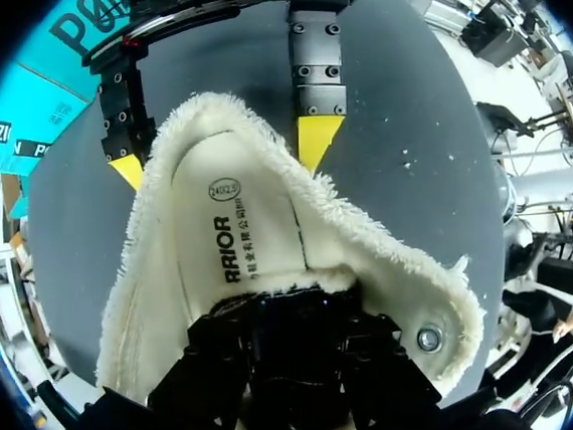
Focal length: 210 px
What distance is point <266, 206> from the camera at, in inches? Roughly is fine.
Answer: 4
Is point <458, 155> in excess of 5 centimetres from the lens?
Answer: yes
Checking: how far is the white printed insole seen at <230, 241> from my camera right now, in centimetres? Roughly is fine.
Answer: 10
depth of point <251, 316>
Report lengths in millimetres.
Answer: 83
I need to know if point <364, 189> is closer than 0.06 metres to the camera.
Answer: no
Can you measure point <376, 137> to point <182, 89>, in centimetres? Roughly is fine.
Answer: 15
